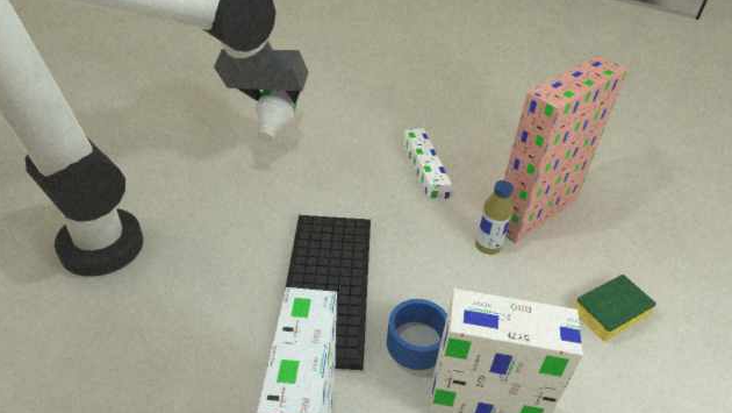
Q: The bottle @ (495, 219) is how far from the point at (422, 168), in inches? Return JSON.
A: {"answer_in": 8.7}
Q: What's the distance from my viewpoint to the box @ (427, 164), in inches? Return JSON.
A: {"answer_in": 44.7}
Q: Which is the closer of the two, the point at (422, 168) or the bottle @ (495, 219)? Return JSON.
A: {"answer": "bottle @ (495, 219)"}
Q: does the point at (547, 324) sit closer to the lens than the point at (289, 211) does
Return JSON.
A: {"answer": true}
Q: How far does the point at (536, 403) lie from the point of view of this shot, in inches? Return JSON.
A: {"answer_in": 28.4}
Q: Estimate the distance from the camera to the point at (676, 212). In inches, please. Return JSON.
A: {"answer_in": 44.2}
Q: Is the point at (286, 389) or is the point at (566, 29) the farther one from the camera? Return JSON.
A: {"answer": "point at (566, 29)"}
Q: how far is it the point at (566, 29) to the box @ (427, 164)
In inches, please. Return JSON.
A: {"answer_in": 34.0}
